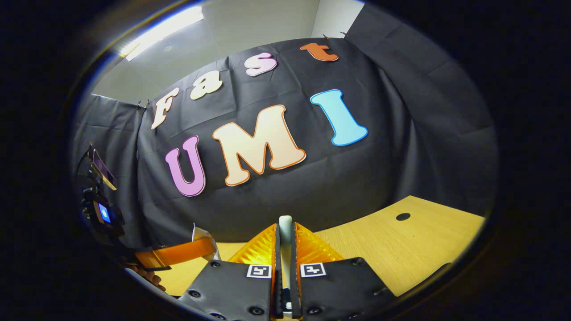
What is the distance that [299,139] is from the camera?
0.600 m

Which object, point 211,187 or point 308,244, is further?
point 211,187

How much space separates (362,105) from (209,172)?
0.828m

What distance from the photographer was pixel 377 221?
369 millimetres

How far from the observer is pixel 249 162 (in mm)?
618

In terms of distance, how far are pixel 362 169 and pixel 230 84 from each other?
32.98 inches

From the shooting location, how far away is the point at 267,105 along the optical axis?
62.4 cm

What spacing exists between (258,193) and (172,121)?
0.731 metres

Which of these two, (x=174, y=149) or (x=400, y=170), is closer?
(x=400, y=170)

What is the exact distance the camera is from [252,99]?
633mm

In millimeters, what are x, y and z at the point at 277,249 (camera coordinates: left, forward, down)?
(6, 87, 71)

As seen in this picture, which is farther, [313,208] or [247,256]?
[313,208]

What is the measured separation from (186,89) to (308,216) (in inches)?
44.83

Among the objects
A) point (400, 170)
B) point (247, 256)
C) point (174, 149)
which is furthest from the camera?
point (174, 149)

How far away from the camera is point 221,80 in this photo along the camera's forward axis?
65.1cm

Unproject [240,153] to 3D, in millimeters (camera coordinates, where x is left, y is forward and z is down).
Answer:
(205, 624, -54)

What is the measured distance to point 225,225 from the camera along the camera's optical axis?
1.974 ft

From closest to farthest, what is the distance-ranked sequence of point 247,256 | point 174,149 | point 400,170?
point 247,256, point 400,170, point 174,149

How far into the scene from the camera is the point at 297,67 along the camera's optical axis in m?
0.617

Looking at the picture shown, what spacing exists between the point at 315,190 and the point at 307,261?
51.2cm

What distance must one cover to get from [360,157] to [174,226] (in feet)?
3.325

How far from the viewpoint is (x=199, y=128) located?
0.648 meters

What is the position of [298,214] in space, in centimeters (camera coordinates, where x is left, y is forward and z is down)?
(-5.5, 56.8, 24.1)
